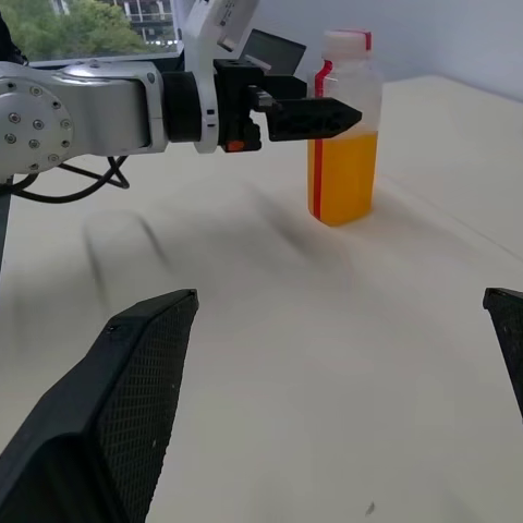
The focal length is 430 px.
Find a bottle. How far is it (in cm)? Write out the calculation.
Position in the image: (341, 160)
Endpoints: (345, 31), (345, 222)
Size in pixels = 222 - 31 = 191 px
True size ~ 16.1 cm
Depth = focal length * true size / size in pixels = 430 * 16.1 / 191 = 36.2 cm
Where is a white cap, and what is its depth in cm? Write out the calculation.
Position in the image: (343, 43)
Endpoints: (347, 29), (347, 58)
Size in pixels = 58 - 29 = 29 px
True size ~ 2.2 cm
Depth = focal length * true size / size in pixels = 430 * 2.2 / 29 = 32.6 cm
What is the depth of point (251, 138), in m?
0.328
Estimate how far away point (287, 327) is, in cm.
29.1
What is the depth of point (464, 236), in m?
0.383
